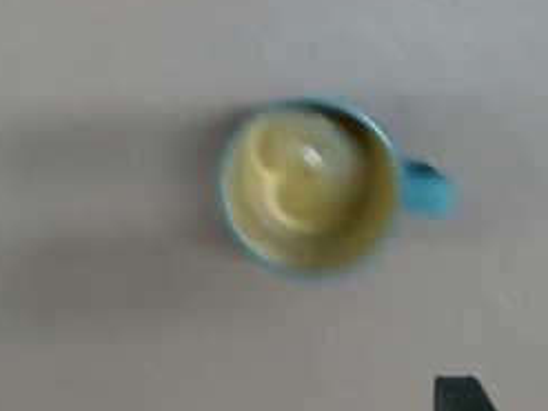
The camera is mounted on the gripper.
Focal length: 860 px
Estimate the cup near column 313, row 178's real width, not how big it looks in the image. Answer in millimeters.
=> That'd be about 94 mm.
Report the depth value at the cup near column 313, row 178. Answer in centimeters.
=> That's 46.4 cm.
